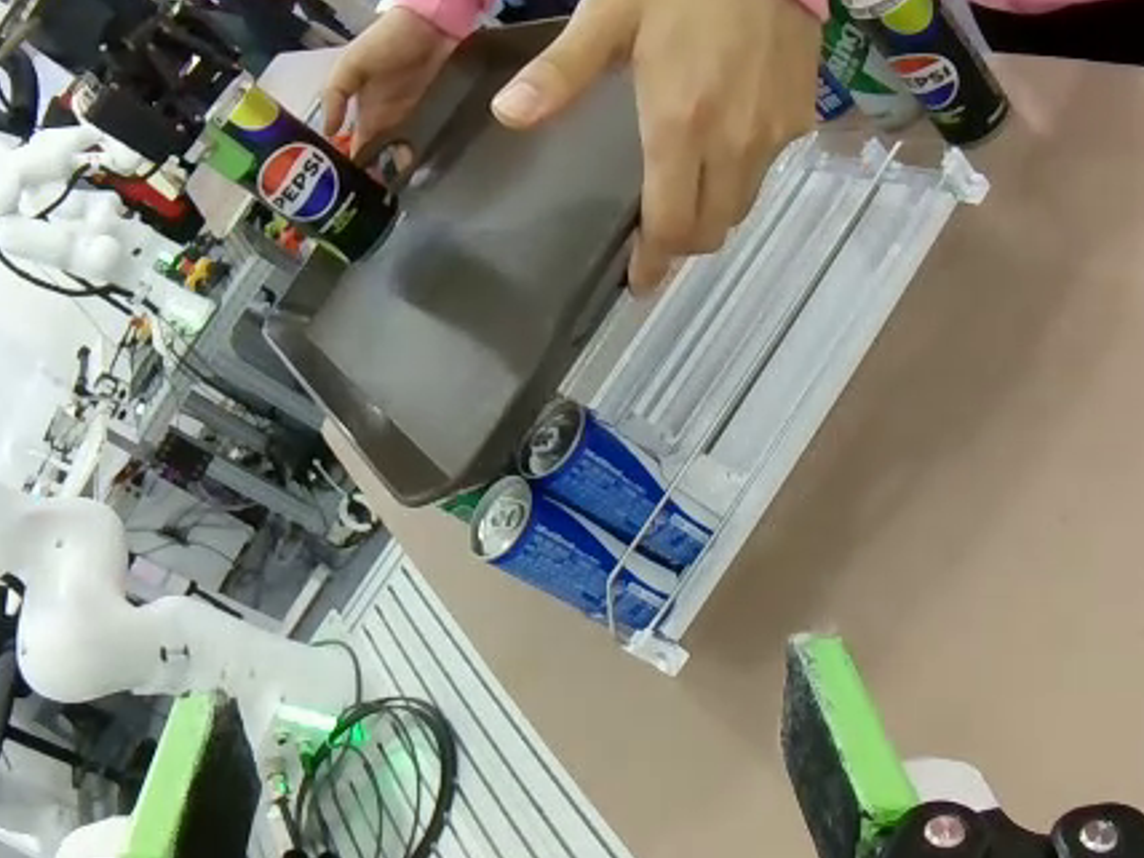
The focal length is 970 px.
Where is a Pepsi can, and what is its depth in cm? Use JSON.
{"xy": [576, 458], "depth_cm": 53.1}
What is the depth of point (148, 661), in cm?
91.4
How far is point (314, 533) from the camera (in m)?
2.867
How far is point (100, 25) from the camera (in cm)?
47.6
